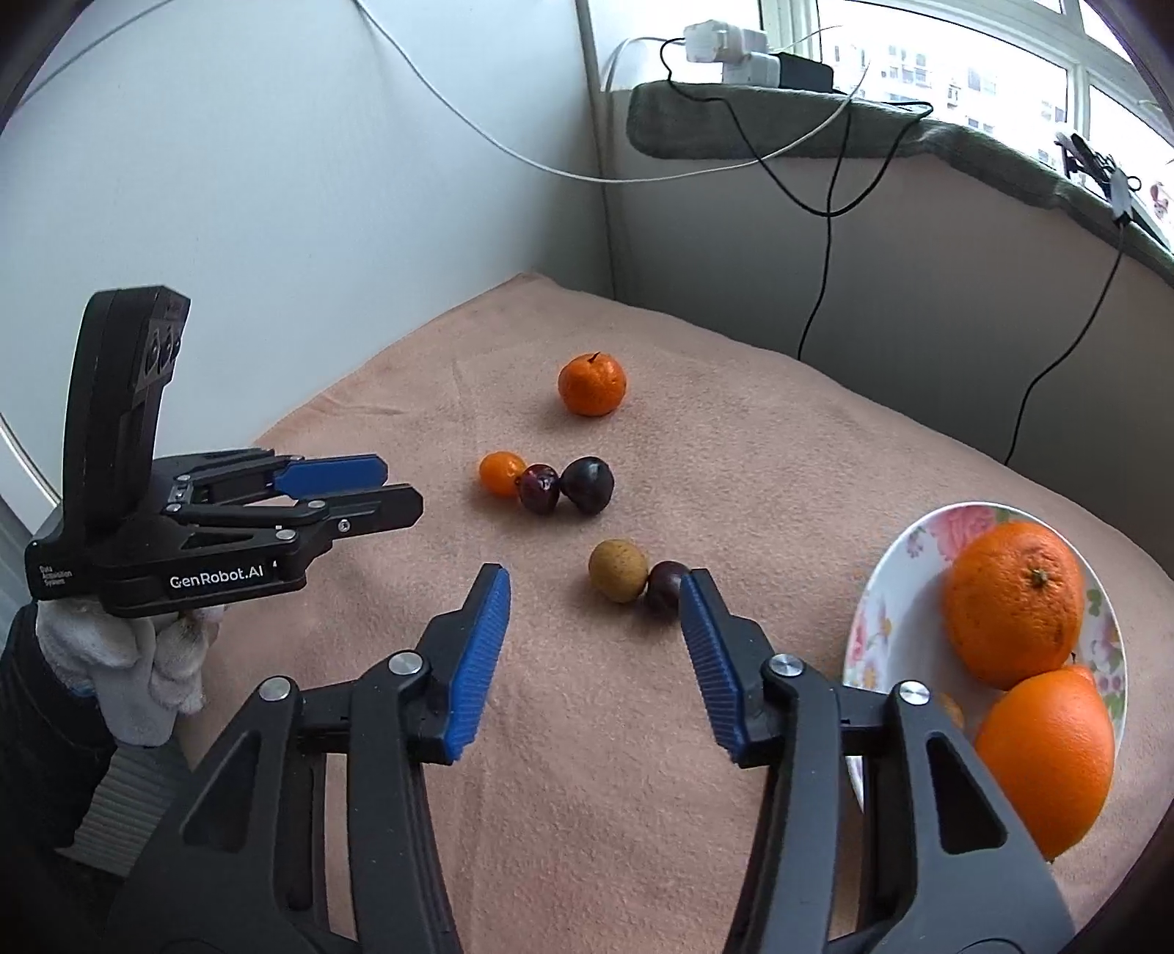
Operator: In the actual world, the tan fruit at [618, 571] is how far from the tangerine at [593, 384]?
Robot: 11.9 centimeters
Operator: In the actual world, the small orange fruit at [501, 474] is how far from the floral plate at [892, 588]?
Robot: 19.3 centimeters
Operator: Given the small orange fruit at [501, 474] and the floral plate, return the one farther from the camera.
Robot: The small orange fruit
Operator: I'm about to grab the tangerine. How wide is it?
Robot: 4.2 centimeters
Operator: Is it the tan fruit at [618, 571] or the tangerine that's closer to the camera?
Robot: The tan fruit
